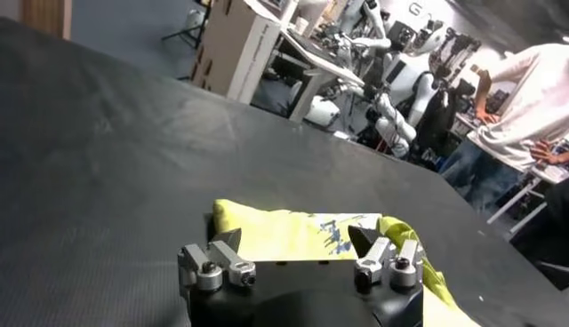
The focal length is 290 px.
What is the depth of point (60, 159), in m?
0.276
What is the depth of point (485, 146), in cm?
162.4
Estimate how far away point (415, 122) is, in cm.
194.6
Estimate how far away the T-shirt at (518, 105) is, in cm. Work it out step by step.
Physical size ≈ 64.4 cm
Edge pixels: (518, 53), (518, 169)
Size in pixels = 169 - 53 = 116 px
Distance from the camera = focal length · physical size / size in pixels = 290 · 64.4 / 116 = 161.0 cm
